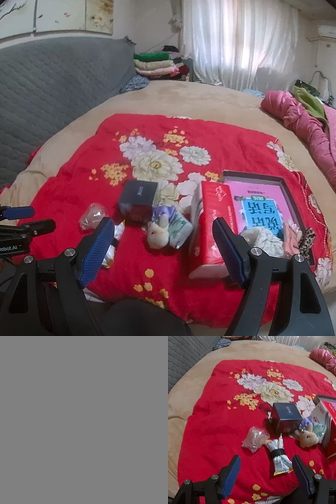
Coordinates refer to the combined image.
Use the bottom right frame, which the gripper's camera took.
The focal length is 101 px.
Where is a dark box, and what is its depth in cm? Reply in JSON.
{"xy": [287, 418], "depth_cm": 27.0}
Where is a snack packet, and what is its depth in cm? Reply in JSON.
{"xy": [279, 456], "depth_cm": 24.2}
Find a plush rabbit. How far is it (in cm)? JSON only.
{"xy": [307, 438], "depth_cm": 27.4}
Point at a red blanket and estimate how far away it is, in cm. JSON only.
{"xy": [215, 417], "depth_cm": 29.5}
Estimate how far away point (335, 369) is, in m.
0.777
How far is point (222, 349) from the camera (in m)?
0.766
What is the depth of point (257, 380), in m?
0.457
